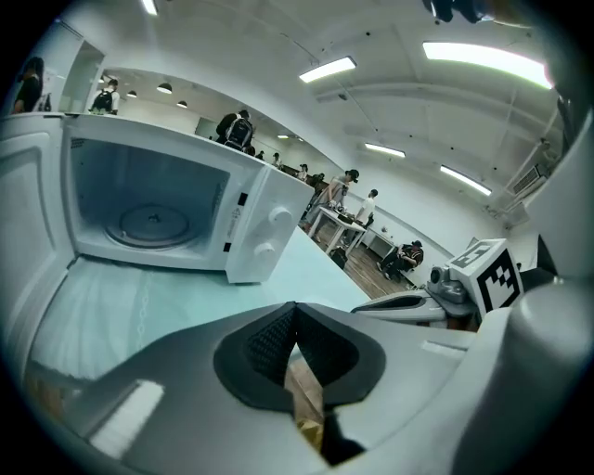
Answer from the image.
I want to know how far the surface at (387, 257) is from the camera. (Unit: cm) 332.5 centimeters
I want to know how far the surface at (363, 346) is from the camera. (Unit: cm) 4.6 centimeters
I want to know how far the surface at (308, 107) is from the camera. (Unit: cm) 323.1 centimeters
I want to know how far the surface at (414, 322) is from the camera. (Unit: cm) 9.4 centimeters
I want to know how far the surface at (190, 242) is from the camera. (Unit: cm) 26.1 centimeters
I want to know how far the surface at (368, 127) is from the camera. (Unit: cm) 330.9 centimeters
